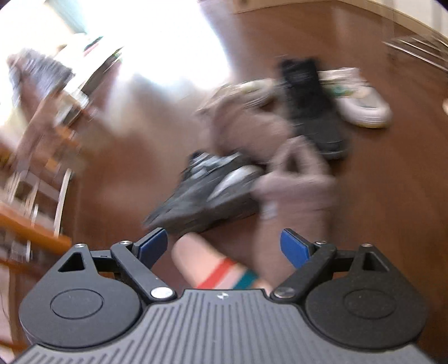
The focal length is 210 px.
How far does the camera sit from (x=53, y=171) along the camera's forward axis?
116.5 cm

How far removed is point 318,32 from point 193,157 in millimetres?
782

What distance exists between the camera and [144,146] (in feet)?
2.413

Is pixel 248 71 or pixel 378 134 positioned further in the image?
pixel 248 71

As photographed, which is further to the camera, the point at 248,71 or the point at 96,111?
the point at 96,111

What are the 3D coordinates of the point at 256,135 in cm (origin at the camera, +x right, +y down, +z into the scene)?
(6.5, -10.1, 43.1)

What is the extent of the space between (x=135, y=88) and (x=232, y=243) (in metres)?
1.149

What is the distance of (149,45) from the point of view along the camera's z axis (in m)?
1.722

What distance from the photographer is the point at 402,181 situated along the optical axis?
0.314 metres

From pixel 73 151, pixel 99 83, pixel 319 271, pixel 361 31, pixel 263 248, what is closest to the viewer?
pixel 319 271

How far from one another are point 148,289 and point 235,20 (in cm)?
151.4

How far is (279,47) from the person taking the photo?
700 millimetres

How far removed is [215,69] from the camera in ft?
2.625

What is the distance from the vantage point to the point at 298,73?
365 millimetres

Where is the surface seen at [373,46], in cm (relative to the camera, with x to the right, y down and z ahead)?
(55.0, -50.5, 50.6)

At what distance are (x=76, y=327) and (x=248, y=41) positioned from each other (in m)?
1.067

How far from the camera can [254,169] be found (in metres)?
0.392

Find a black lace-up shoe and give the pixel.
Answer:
(310,106)
